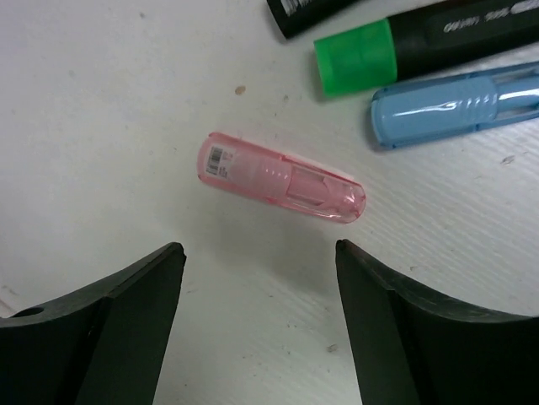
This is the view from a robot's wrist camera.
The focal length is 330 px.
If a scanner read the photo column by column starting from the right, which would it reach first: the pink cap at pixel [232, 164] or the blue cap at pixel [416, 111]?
the blue cap
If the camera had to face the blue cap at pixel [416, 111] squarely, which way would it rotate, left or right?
right
